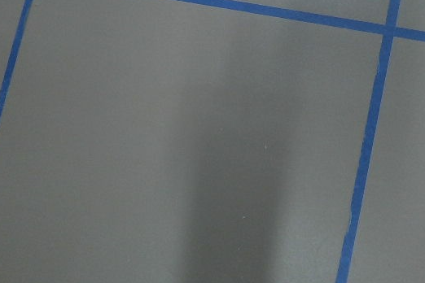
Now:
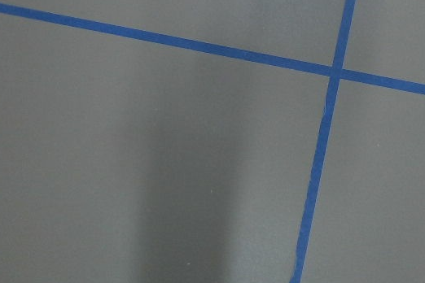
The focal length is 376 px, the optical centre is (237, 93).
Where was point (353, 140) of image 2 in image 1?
[408, 97]
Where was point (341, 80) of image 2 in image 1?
[395, 38]
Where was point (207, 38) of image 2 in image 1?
[260, 0]
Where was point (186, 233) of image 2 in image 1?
[240, 188]
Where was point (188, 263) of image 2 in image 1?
[242, 217]
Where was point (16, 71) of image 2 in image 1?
[83, 36]
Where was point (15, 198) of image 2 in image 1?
[81, 152]
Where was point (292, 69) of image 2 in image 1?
[344, 28]
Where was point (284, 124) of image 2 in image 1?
[337, 81]
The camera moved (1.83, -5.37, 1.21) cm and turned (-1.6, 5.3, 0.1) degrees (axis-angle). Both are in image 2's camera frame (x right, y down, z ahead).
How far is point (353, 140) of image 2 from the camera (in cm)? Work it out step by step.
In image 1: (408, 97)
Lens distortion: small
Without the rotation = (408, 97) rotated by (1.6, -5.3, -0.1) degrees = (368, 86)
Parallax in y = 86 - 140 = -54 px
Pixels from centre = 86 - 93 = -7 px
Depth = (focal length * move down - pixels from centre * move ahead) / parallax = (376 * (-5.37) - (-7) * 1.21) / (-54) = (-2019.12 - (-8.47)) / (-54) = -2010.65 / (-54) = 37.2 cm
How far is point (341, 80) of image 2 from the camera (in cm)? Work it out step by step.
In image 1: (395, 38)
Lens distortion: small
Without the rotation = (395, 38) rotated by (1.6, -5.3, -0.1) degrees = (356, 29)
Parallax in y = 29 - 80 = -51 px
Pixels from centre = 29 - 93 = -64 px
Depth = (focal length * move down - pixels from centre * move ahead) / parallax = (376 * (-5.37) - (-64) * 1.21) / (-51) = (-2019.12 - (-77.44)) / (-51) = -1941.68 / (-51) = 38.1 cm
